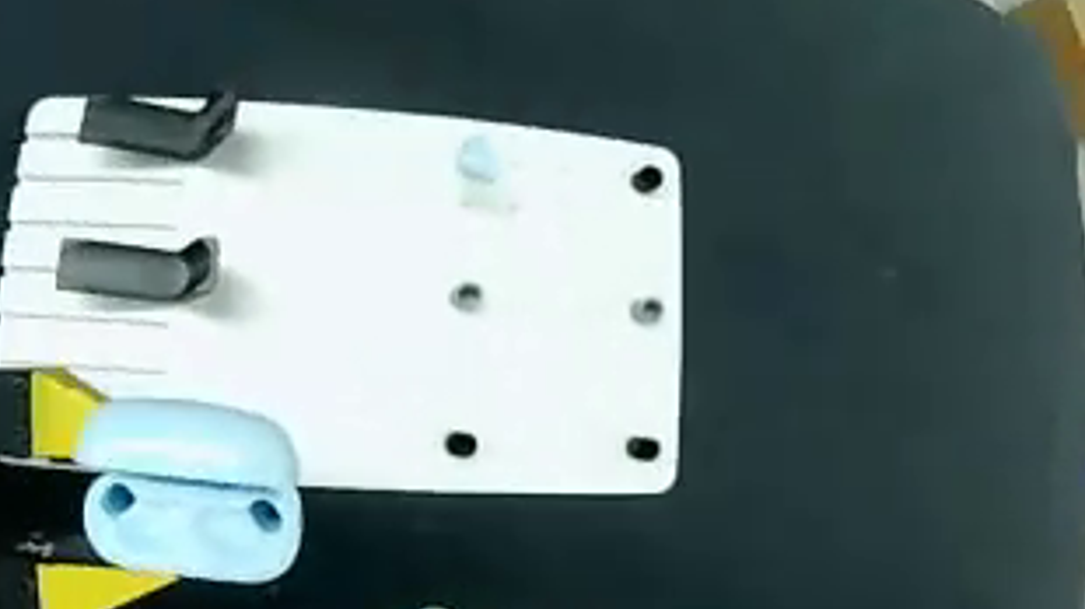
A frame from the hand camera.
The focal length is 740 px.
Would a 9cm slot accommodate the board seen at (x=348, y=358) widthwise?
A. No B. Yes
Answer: A
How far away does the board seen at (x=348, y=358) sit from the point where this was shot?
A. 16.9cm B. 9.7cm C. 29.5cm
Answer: C
